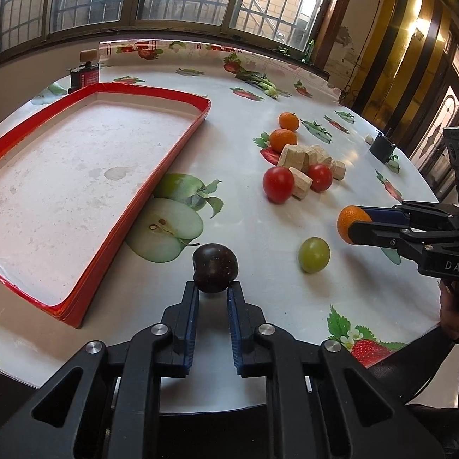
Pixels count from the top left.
The real width of the dark fruit at column 215, row 263 is roughly 24 millimeters.
The dark fruit at column 215, row 263 is at a depth of 113 millimeters.
